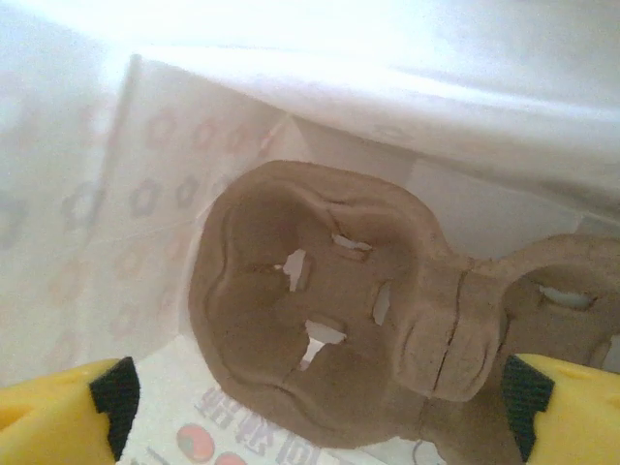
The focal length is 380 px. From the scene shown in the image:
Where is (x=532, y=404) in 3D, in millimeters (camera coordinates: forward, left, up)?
(81, -48, -36)

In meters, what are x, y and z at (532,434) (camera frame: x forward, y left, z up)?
(0.081, -0.048, -0.042)

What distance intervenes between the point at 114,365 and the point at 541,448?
0.093 m

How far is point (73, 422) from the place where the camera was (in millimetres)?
71

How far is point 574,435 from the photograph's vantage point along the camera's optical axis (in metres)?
0.068

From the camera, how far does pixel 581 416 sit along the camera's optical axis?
67mm

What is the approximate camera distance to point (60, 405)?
0.068 meters

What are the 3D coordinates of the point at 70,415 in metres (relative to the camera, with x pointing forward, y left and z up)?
(0.070, 0.044, -0.033)

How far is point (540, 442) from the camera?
0.079 metres

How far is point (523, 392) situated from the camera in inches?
3.31

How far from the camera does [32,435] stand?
61 mm

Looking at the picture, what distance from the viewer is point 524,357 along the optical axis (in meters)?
0.086

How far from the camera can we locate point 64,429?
0.068 m
